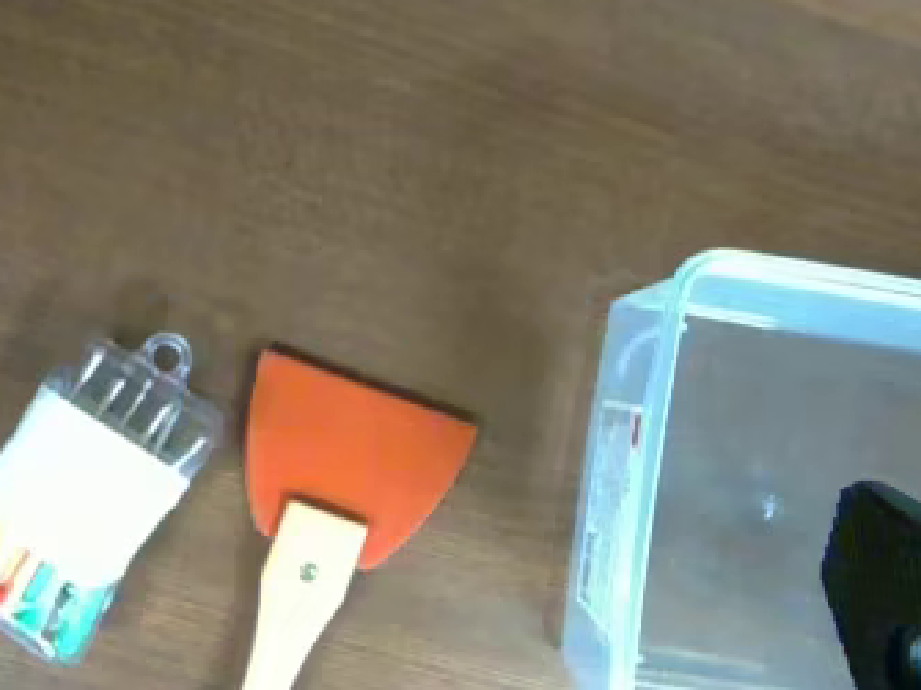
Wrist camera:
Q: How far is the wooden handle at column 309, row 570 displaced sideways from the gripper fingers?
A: 0.041m to the left.
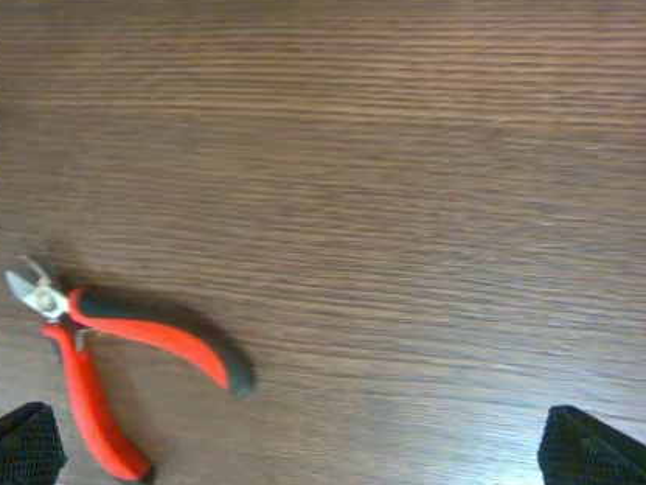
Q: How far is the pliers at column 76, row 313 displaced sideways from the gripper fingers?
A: 0.088m to the left.
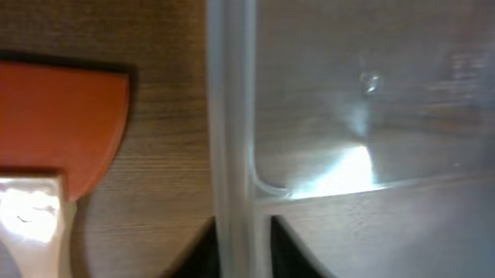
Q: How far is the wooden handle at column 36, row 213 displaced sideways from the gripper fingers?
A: 0.109m to the left.
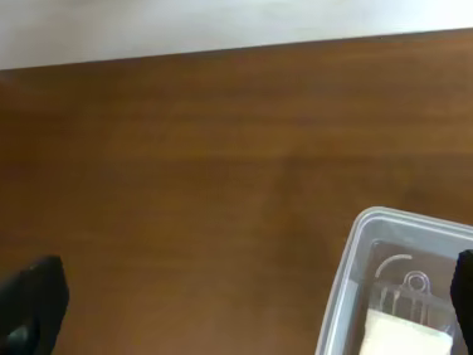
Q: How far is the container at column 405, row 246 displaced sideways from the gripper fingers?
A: 0.137m to the right.
